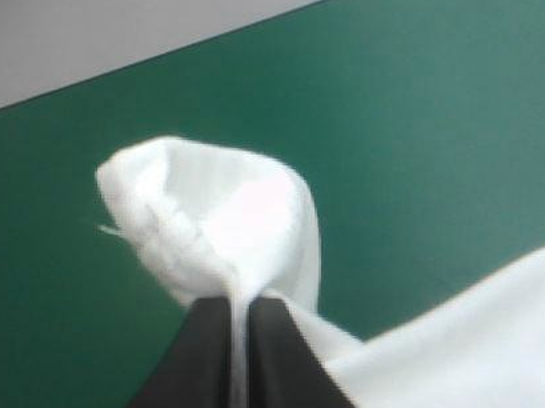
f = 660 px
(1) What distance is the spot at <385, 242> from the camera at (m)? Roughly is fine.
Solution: 0.43m
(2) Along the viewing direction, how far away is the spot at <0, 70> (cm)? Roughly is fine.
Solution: 186cm
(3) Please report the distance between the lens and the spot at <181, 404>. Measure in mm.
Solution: 83mm
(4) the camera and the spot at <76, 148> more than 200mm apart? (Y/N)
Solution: Y
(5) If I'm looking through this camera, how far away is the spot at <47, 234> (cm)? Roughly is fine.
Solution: 52cm
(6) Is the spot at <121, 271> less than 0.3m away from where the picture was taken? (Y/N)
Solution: N
